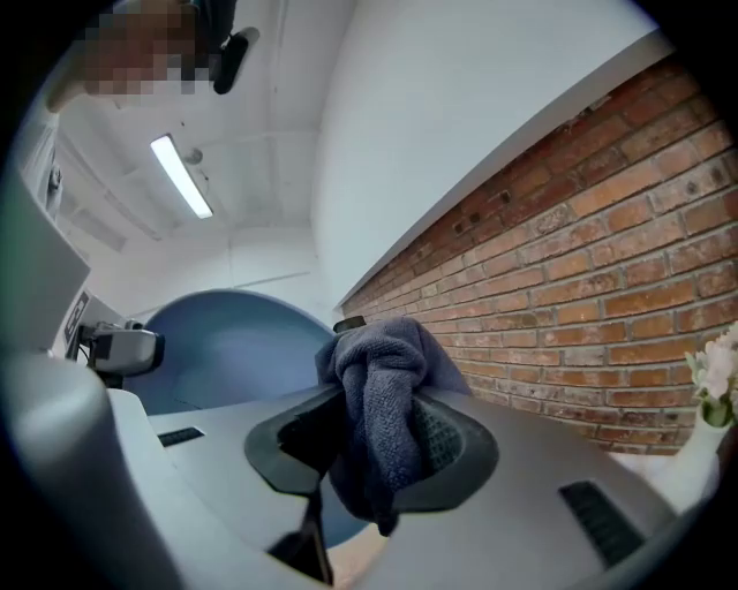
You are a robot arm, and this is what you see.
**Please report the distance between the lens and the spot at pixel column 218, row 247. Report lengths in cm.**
It's 261.1 cm away.

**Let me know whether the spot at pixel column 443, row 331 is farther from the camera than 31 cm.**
Yes.

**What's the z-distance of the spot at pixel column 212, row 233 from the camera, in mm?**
It's about 2600 mm away.

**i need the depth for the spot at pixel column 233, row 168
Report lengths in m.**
The camera is 1.622 m from the spot at pixel column 233, row 168.

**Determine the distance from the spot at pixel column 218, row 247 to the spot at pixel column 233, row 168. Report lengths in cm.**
Best guess: 163.4 cm.

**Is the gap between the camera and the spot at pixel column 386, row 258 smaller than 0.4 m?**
No.

